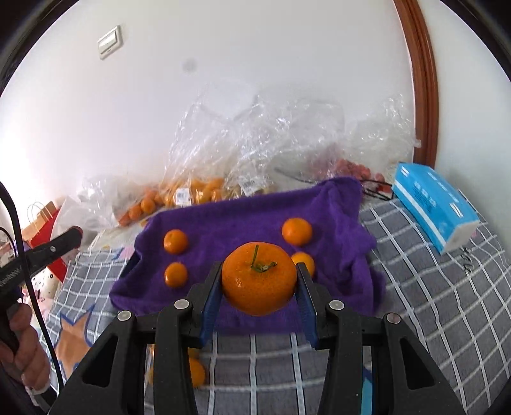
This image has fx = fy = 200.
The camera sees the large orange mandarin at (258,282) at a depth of 93 mm.
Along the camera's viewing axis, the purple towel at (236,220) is 336 mm out.
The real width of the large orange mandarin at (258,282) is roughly 40 mm.
